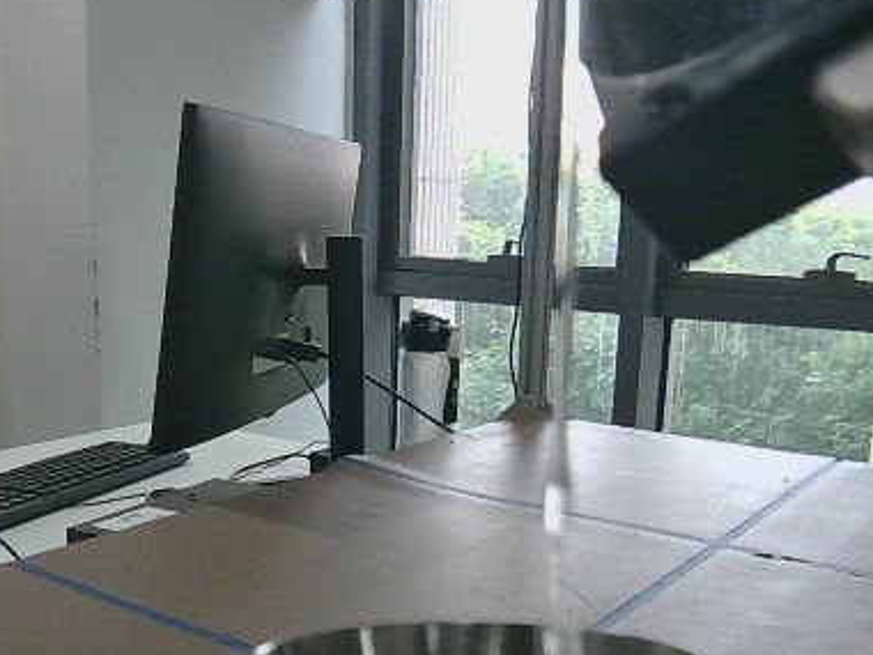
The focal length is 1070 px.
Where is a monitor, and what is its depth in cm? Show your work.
Position in the image: (267, 187)
Opposite edges: (242, 425), (272, 125)
Size in the image = √((272 − 242)² + (425 − 125)²) = 301 px
Actual size ≈ 31.1 cm
Depth = focal length × actual size ÷ size in the image = 1070 × 31.1 ÷ 301 = 110.6 cm
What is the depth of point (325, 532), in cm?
89.4
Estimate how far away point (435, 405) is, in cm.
137.1
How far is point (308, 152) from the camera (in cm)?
118.2
